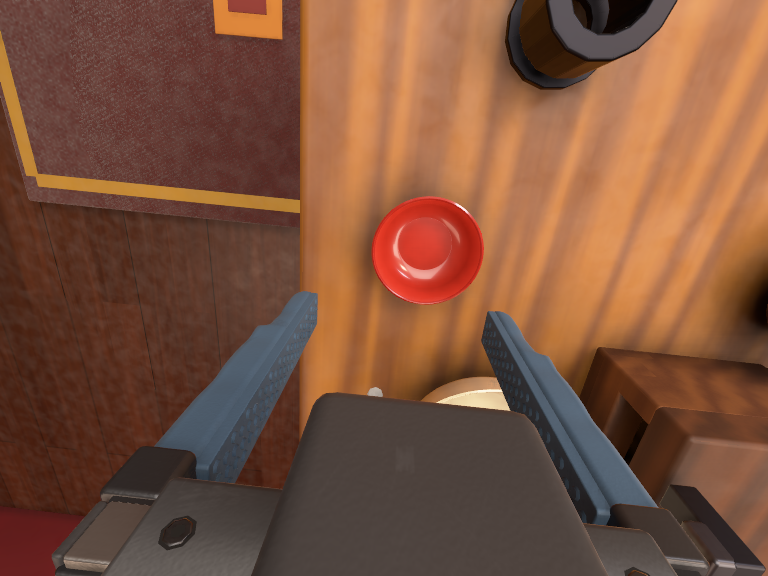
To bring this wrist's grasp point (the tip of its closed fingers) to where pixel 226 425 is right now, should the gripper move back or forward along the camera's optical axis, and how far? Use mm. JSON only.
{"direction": "back", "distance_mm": 84}

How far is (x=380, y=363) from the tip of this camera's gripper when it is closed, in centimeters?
20.5

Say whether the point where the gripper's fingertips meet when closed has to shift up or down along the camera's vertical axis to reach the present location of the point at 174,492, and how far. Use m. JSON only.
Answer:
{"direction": "down", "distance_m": 0.019}

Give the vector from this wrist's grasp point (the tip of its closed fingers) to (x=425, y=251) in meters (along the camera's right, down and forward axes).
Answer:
(0.029, -0.047, 0.141)

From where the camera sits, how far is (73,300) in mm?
1264

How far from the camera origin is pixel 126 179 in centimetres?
106.7

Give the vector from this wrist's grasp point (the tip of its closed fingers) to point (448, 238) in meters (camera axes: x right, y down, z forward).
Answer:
(0.049, -0.058, 0.136)

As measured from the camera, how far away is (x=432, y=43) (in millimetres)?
258

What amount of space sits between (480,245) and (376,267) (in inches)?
3.35

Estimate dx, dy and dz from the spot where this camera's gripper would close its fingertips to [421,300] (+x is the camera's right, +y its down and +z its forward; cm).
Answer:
(2.4, -0.4, 12.6)

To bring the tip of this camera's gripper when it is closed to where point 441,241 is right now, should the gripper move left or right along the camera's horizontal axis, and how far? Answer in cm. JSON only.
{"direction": "right", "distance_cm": 4.3}

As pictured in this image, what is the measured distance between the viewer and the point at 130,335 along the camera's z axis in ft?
4.284

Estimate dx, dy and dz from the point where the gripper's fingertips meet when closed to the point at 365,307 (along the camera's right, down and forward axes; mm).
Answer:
(-26, 5, 172)

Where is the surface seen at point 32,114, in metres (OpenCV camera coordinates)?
(-1.035, -0.511, 1.013)

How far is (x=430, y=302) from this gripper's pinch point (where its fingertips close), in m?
0.129

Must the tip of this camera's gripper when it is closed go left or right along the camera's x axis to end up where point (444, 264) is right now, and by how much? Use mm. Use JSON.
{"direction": "right", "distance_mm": 47}

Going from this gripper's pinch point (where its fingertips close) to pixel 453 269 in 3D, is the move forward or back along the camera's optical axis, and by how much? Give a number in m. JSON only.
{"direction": "forward", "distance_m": 0.139}

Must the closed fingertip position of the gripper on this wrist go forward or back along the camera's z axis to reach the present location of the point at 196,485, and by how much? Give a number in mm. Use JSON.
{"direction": "back", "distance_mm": 111}

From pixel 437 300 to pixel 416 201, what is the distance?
84 millimetres
